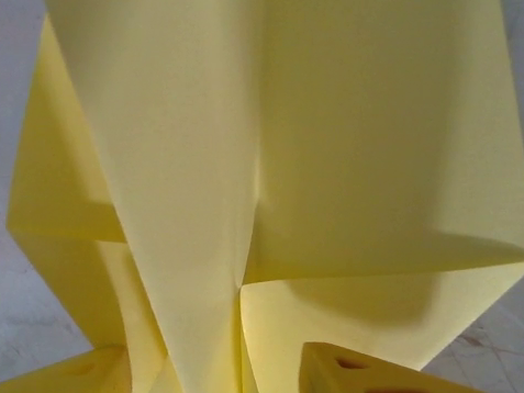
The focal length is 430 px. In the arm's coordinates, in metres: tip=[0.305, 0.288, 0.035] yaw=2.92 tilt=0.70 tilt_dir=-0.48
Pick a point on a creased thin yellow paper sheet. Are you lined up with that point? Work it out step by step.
Creased thin yellow paper sheet: pixel (271, 157)
Spot straight below the gripper: (214, 368)
Error right in the image ≈ 0.003 m
Error up in the image ≈ 0.044 m
Image right, in the arm's axes = (cos(yaw), sin(yaw)) = (cos(2.92), sin(2.92)) = (-0.976, 0.220)
Image up, in the arm's axes = (-sin(yaw), cos(yaw)) = (-0.220, -0.976)
Move = error right × image right + error up × image up = 0.003 × (-0.976, 0.220) + 0.044 × (-0.220, -0.976) = (-0.013, -0.042) m
Target = tip + move = (0.305, 0.288) + (-0.013, -0.042) = (0.292, 0.246) m
Distance to move = √((-0.013)² + (-0.042)²) = 0.044 m
Lined up (within 0.02 m)? 0.044 ≥ 0.02, so no
